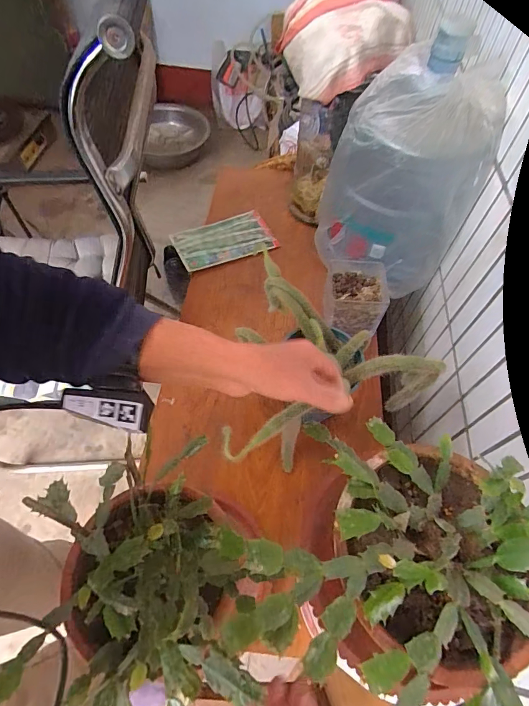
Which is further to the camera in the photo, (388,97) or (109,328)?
(388,97)

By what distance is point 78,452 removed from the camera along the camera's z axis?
119.1 centimetres

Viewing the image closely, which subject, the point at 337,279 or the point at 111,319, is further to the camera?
the point at 337,279

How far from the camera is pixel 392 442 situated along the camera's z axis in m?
0.382

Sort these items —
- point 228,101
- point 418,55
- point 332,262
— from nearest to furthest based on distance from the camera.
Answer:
point 418,55
point 332,262
point 228,101

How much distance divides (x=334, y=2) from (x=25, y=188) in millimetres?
1701

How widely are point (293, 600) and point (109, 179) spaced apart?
18.84 inches

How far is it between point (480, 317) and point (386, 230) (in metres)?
0.258

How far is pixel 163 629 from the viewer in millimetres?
337

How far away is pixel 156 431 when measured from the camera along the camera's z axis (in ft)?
2.509

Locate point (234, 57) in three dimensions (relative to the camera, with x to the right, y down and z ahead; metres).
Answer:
(-0.150, -1.463, 1.911)

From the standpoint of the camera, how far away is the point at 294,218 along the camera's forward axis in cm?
109.4

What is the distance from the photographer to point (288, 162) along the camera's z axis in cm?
119.4

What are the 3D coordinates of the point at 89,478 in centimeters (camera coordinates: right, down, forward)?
(-52.6, 37.8, 116.3)

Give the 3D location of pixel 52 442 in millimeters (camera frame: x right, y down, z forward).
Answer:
(-663, 281, 1207)

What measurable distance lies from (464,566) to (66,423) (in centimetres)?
122.6

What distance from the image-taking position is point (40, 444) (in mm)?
1206

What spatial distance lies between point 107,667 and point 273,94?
2.173 meters

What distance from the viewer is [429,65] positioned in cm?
67.6

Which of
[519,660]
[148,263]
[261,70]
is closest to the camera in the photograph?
[519,660]

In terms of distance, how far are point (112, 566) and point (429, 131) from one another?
0.760m

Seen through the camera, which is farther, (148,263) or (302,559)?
(148,263)

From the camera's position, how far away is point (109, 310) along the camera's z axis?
0.303 meters
